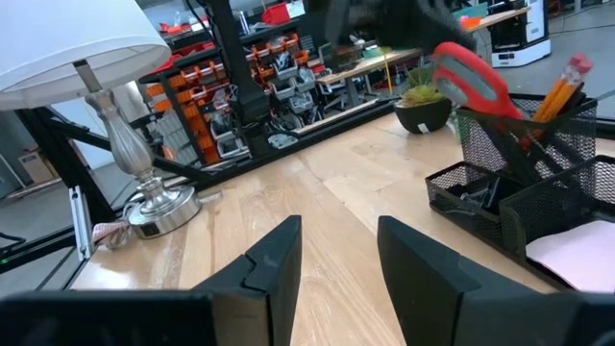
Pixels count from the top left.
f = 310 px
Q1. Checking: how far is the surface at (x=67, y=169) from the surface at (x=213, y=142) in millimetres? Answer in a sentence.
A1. Taking depth into account, the surface at (x=67, y=169) and the surface at (x=213, y=142) are 2192 mm apart.

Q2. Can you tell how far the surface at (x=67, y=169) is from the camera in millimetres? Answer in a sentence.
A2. The camera sees the surface at (x=67, y=169) at a depth of 619 mm.

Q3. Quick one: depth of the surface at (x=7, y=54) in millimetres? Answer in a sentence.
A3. The range from the camera to the surface at (x=7, y=54) is 389 mm.

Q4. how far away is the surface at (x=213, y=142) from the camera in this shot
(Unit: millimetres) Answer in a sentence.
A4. Looking through the camera, the surface at (x=213, y=142) is about 2762 mm away.

